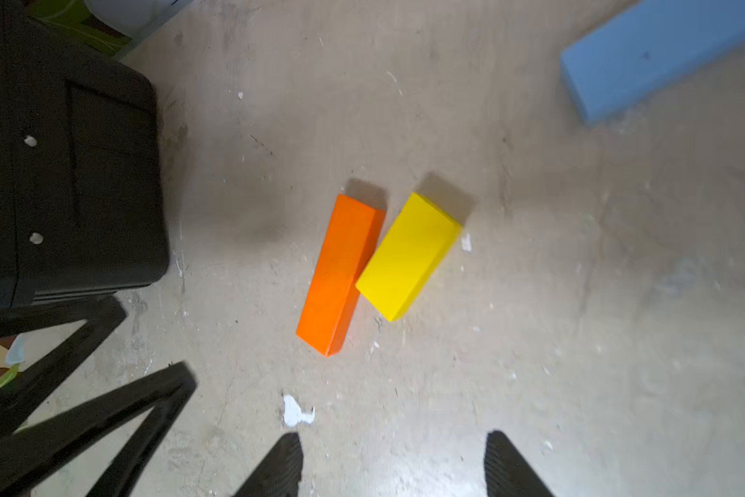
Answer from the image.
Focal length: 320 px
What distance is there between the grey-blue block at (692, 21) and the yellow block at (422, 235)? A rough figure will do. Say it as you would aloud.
thirteen centimetres

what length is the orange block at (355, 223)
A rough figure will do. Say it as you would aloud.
nine centimetres

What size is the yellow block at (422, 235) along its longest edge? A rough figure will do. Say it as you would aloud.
six centimetres

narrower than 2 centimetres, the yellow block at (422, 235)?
nope

